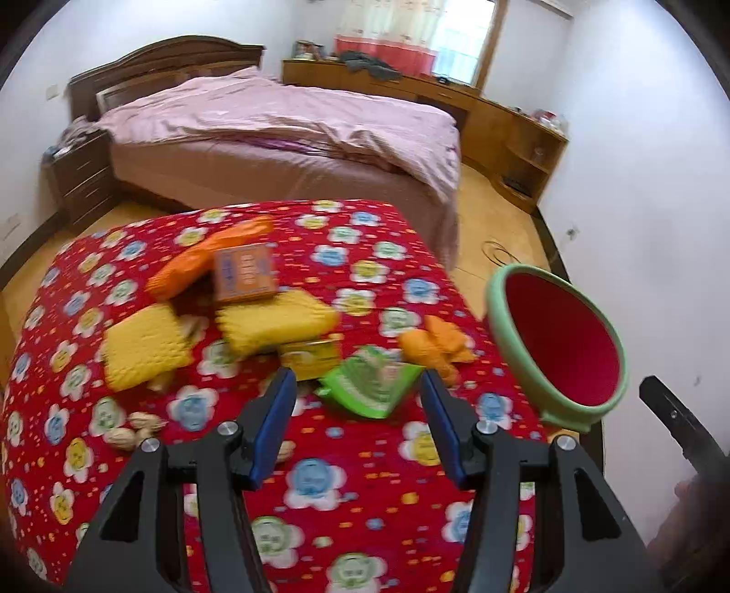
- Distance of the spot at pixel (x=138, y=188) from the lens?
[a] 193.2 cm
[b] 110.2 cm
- [b] 110.2 cm
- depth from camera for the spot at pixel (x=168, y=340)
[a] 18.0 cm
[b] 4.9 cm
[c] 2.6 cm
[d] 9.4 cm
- [a] 18.0 cm
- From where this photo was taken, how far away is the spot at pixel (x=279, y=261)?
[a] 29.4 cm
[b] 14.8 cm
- [a] 29.4 cm
